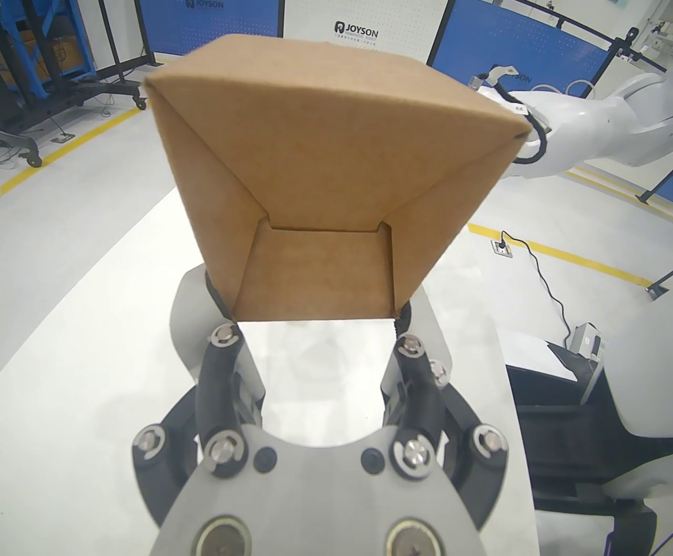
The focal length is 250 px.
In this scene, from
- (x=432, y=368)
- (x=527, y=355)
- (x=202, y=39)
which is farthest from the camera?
(x=202, y=39)

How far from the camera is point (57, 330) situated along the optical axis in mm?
266

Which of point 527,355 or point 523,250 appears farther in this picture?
point 523,250

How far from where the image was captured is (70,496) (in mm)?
181

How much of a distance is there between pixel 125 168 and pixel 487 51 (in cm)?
301.5

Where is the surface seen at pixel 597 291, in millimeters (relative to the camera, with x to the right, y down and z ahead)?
(1683, 58, 1423)

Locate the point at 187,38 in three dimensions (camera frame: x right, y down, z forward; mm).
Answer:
(-1391, -2532, 2419)

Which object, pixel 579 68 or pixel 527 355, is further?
pixel 579 68

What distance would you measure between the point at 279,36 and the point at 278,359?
3163mm

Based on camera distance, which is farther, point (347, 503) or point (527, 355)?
point (527, 355)

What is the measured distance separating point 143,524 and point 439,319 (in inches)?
16.11

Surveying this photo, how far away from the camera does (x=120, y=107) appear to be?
1.90 m

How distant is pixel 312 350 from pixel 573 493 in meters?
0.82

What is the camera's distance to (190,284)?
0.10m

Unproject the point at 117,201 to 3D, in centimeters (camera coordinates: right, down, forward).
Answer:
(-106.2, -42.1, 126.0)

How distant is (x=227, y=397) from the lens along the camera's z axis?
7.0 cm

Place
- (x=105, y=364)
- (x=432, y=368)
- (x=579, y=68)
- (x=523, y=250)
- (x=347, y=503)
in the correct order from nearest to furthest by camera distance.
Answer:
(x=347, y=503) → (x=432, y=368) → (x=105, y=364) → (x=523, y=250) → (x=579, y=68)

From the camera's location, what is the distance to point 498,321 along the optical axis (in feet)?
3.86

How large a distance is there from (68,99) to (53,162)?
607 mm

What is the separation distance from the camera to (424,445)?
0.06 metres

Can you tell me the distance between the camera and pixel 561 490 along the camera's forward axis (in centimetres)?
55.3

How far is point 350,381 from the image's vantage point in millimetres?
302

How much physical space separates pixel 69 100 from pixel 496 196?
321.4cm
